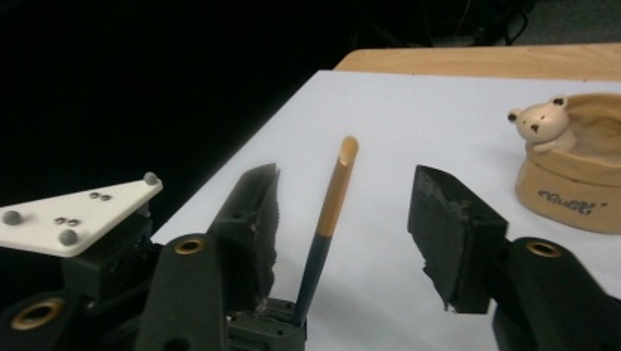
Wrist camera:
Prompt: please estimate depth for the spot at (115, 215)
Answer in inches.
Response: I'd estimate 6.2 inches.

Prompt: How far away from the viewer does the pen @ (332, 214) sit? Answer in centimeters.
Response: Estimated at 12.6 centimeters.

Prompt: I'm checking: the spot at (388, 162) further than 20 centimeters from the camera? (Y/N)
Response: Y

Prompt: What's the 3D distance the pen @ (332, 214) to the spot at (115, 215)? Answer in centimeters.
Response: It comes to 10.9 centimeters.

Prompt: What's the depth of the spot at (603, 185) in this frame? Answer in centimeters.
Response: 20.1 centimeters from the camera.

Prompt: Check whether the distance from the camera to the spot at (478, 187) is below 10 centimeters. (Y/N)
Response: N

